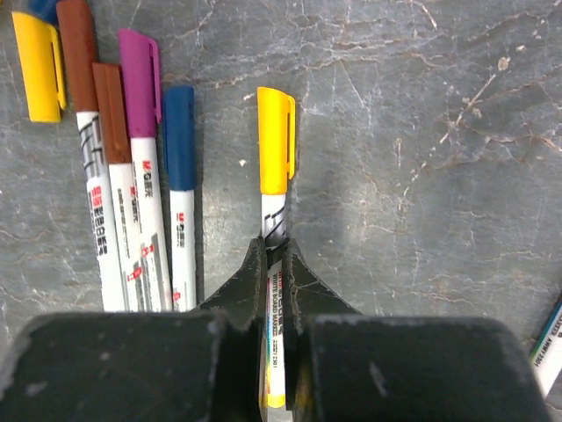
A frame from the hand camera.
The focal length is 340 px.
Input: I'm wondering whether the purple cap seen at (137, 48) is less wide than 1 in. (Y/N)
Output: Y.
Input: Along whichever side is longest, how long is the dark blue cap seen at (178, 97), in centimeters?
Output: 4 cm.
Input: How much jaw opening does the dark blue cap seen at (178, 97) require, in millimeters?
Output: 12 mm.
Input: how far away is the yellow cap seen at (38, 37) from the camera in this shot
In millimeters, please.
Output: 136 mm.
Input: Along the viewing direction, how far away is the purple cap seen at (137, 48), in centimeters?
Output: 13 cm.
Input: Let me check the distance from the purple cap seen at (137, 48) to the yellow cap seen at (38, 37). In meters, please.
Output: 0.04 m.
